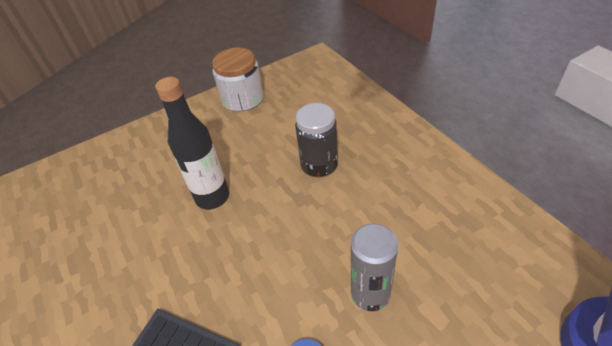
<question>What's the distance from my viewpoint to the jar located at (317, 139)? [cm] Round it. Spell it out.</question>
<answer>sixty-four centimetres</answer>
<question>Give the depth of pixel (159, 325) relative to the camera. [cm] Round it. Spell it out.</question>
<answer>fifty-five centimetres</answer>
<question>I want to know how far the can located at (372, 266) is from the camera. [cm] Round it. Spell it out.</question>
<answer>forty-six centimetres</answer>
